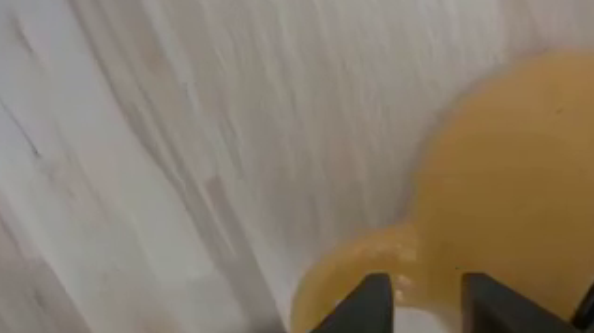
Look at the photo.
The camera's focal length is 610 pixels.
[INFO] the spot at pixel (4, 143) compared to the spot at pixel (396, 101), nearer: the spot at pixel (396, 101)
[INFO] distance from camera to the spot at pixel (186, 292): 34.4 centimetres
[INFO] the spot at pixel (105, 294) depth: 33.7 centimetres
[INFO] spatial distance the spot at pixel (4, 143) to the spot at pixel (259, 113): 18.7 centimetres
